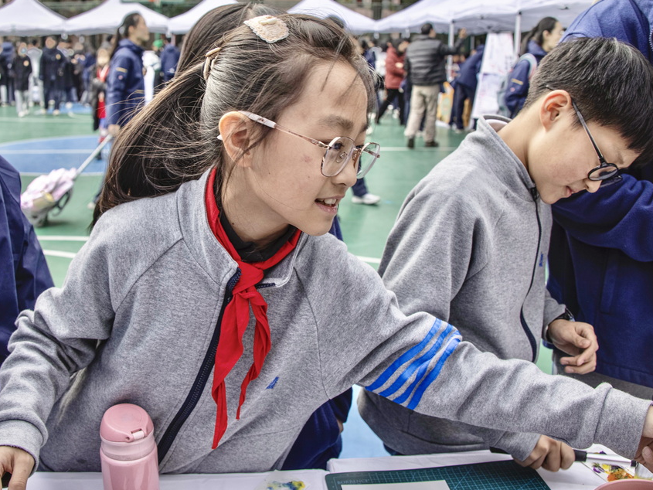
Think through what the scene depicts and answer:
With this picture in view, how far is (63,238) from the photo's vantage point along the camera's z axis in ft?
14.7

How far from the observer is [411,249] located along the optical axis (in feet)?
4.12

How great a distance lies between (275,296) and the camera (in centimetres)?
106

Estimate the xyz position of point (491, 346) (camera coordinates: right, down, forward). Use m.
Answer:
(0.34, 0.21, 1.28)

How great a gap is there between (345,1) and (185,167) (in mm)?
29297

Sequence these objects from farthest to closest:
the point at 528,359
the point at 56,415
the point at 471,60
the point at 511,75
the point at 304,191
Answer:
1. the point at 471,60
2. the point at 511,75
3. the point at 528,359
4. the point at 56,415
5. the point at 304,191

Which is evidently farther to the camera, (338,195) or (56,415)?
(56,415)

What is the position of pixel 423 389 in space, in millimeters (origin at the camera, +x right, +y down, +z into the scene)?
(172, 254, 1092)

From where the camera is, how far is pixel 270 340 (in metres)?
1.02

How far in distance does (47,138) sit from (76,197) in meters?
4.72

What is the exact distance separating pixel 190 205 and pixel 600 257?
3.39 feet

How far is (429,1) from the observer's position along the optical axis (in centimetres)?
1638

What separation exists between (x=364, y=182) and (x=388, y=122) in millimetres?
6947

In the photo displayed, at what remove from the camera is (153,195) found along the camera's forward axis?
42.3 inches

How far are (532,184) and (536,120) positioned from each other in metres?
0.13

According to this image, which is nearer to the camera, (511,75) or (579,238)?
(579,238)

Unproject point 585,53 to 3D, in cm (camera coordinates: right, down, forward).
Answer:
(53, -39, 126)

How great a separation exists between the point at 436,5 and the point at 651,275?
50.8ft

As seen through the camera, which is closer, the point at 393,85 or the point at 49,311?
the point at 49,311

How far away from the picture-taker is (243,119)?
0.92m

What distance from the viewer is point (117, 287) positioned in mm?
1001

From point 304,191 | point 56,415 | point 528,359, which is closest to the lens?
point 304,191

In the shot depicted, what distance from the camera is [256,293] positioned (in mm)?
986
